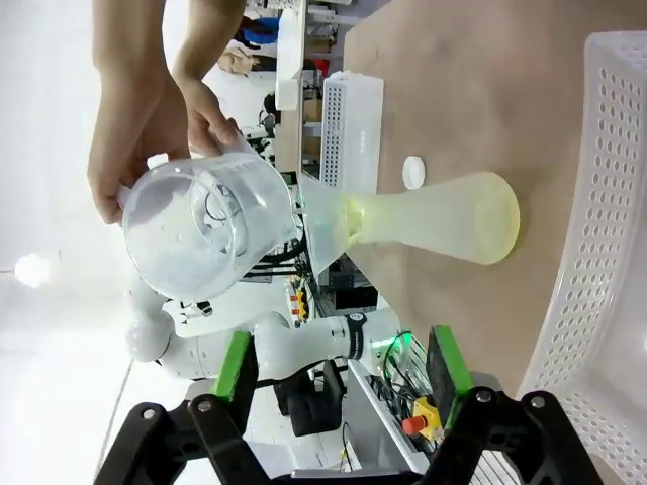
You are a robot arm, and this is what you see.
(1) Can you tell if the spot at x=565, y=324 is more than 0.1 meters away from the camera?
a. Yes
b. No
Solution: a.
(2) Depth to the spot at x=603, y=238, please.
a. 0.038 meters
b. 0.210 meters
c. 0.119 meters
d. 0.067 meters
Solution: b.
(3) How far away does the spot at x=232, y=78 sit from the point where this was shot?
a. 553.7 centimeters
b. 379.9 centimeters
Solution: b.
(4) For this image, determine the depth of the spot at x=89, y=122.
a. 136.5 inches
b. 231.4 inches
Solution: a.
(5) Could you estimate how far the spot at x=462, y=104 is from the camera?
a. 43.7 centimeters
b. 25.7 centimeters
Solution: a.
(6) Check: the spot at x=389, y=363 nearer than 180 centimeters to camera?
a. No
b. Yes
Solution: b.
